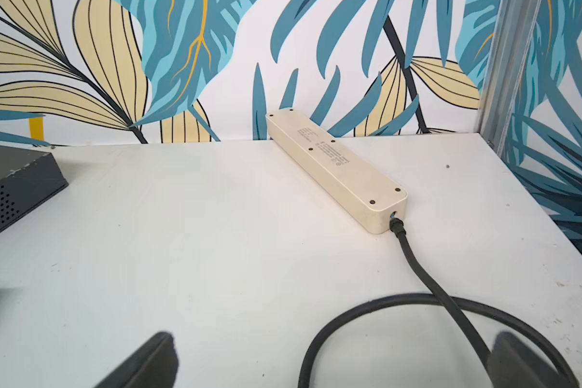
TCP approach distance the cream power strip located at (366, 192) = 211 mm.
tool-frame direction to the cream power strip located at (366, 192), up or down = Down.
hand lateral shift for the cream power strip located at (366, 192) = Right 32 mm.
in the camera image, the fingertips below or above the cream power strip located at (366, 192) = Below.
